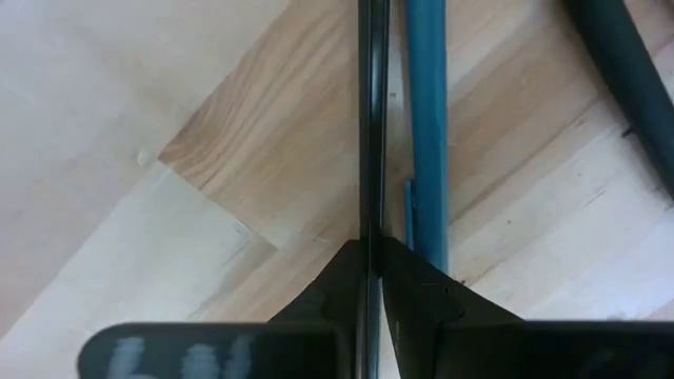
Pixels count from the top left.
The thin black pen at pixel x=373, y=126 is how far from the camera? Around 92mm.
What's the depth to the blue pencil at pixel x=428, y=137? About 93mm.
What's the straight distance from the blue pencil at pixel x=428, y=137 over to the thin black pen at pixel x=373, y=126? About 15mm apart.
Measure how far the surface at x=187, y=103 and the surface at x=459, y=63 are from each other. Roughly 72mm in a straight line.
What's the camera depth reading for the surface at x=187, y=103? Close to 88mm.
